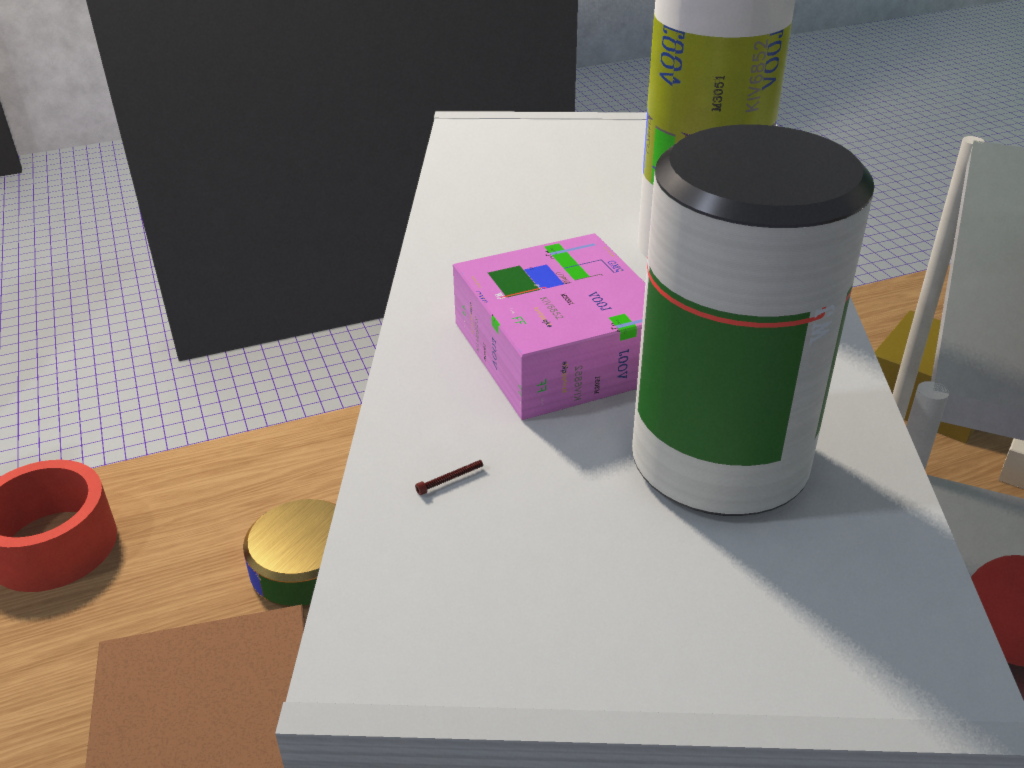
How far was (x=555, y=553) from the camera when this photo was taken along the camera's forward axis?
345 mm

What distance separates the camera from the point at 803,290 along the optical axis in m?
0.299

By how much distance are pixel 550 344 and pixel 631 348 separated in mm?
36

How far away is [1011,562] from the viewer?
664 millimetres

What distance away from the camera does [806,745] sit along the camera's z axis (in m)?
0.285

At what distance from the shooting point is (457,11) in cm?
188.7

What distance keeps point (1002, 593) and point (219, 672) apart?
0.499 meters

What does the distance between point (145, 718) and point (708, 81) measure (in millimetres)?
476

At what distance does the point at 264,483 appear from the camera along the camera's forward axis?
2.789ft

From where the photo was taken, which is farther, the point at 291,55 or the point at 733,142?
the point at 291,55

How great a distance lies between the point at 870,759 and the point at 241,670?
1.443 ft

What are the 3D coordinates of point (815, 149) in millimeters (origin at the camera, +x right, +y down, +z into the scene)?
(95, -73, 315)

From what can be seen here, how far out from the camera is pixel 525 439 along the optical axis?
0.394m

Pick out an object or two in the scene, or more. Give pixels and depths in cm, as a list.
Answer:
- box [553, 322]: 40.1 cm

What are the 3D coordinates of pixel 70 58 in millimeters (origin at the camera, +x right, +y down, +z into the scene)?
(-1236, -912, 2826)

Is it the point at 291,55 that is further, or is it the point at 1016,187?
the point at 291,55

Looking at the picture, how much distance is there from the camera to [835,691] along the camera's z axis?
300 millimetres

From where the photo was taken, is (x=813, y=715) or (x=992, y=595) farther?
(x=992, y=595)
